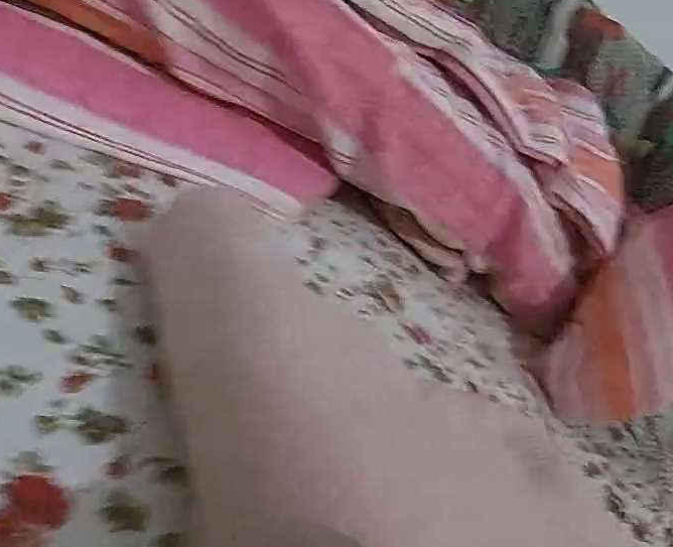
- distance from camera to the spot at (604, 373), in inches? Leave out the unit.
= 21.6
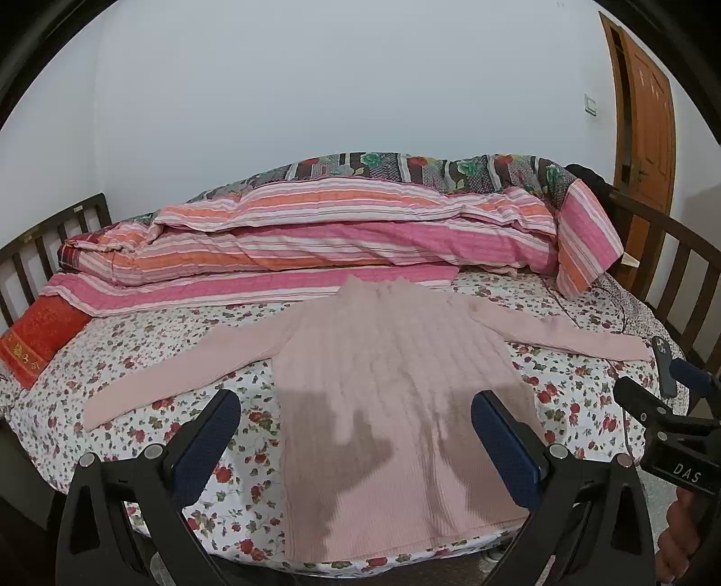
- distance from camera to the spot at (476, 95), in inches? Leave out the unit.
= 24.3
